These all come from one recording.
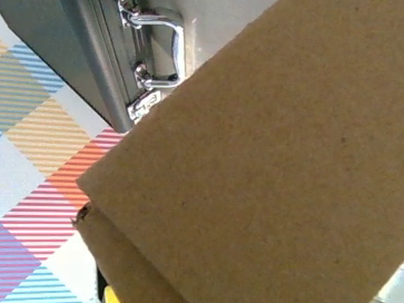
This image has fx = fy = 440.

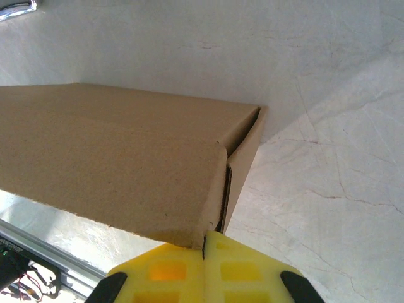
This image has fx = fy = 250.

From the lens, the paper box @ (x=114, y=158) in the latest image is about 4 in away.
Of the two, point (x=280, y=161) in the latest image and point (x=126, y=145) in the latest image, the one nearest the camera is point (x=126, y=145) in the latest image.
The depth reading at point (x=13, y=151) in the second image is 4 in.
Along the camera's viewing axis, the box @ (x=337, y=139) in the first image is 3 in out.
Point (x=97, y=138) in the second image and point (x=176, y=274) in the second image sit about 3 in from each other.
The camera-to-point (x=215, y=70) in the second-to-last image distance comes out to 3 in.
